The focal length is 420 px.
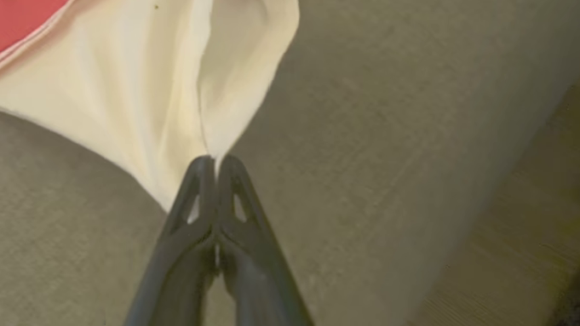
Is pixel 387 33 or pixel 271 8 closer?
pixel 271 8

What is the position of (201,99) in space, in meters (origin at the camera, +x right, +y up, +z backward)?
(-0.028, 0.020, -0.127)

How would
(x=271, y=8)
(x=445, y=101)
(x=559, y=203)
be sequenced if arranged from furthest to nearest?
(x=559, y=203) → (x=445, y=101) → (x=271, y=8)

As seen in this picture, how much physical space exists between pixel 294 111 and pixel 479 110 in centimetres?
9.3

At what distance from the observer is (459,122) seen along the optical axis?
217mm

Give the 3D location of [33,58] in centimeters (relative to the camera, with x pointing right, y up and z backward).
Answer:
(-12.2, 5.0, -17.9)

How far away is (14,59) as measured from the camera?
0.584 feet

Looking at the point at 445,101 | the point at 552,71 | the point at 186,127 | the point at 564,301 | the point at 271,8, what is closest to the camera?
the point at 186,127

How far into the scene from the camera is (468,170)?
0.211 meters

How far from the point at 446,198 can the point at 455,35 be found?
0.297 feet

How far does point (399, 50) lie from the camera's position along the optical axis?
0.223m

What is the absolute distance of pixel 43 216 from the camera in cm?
16.4

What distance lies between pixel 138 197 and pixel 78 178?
0.029m

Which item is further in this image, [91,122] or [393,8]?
[393,8]

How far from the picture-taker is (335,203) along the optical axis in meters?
0.190

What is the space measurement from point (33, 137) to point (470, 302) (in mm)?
471

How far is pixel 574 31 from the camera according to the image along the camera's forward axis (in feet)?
0.853

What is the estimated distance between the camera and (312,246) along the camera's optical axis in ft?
0.595

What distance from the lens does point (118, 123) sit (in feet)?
0.482

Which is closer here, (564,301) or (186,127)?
(186,127)

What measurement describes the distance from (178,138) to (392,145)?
0.112 meters

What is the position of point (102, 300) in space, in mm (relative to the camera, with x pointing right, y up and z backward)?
(-73, -54, -157)

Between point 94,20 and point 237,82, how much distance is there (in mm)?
97
